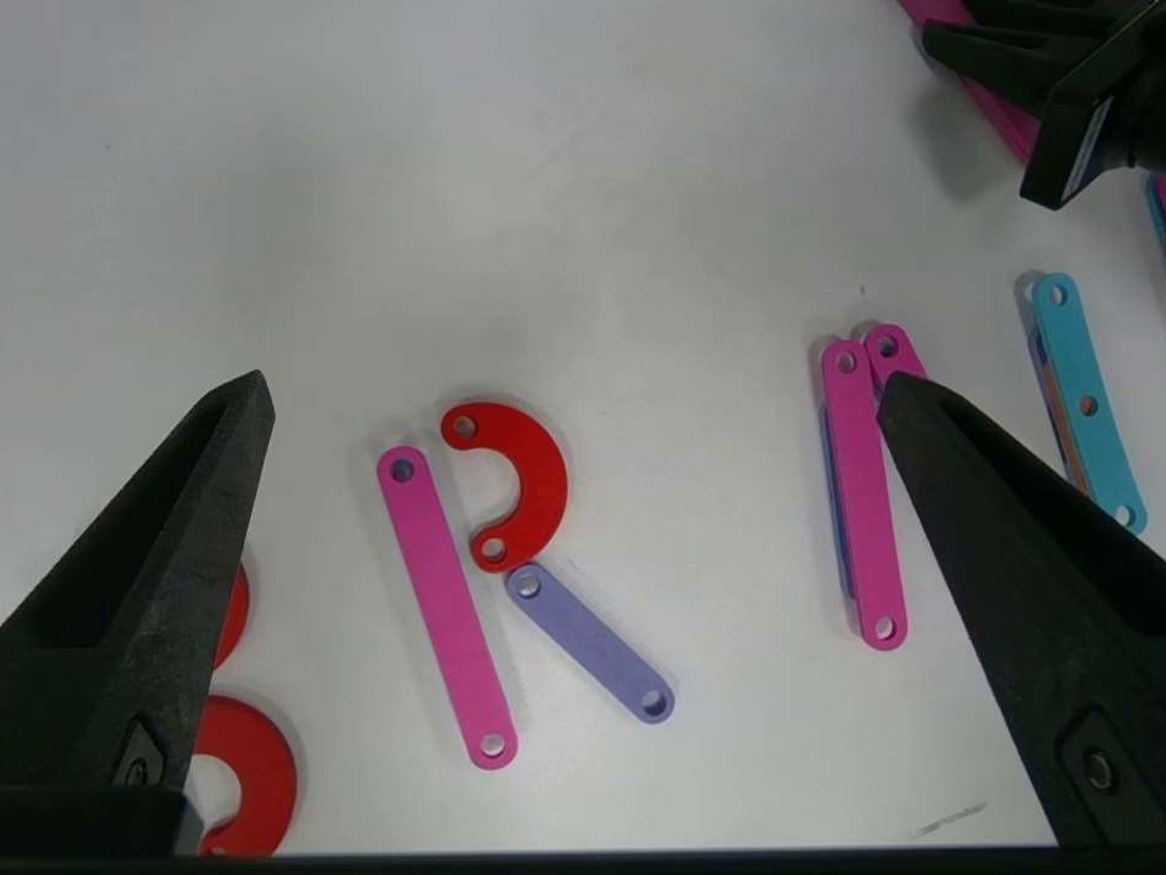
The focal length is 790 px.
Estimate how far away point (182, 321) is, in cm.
31.0
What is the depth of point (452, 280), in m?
0.321
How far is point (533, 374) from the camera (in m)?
0.323
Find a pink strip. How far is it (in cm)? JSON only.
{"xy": [407, 484], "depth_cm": 30.5}
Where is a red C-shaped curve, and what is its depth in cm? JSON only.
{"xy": [482, 427], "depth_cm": 31.7}
